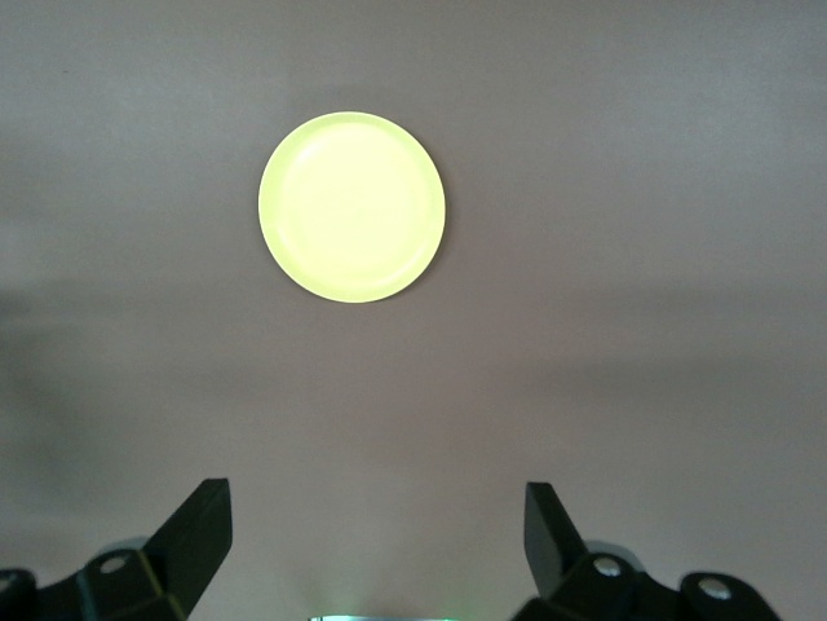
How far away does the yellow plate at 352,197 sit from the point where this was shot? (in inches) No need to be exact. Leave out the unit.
20

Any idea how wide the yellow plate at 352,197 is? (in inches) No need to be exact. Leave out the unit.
7

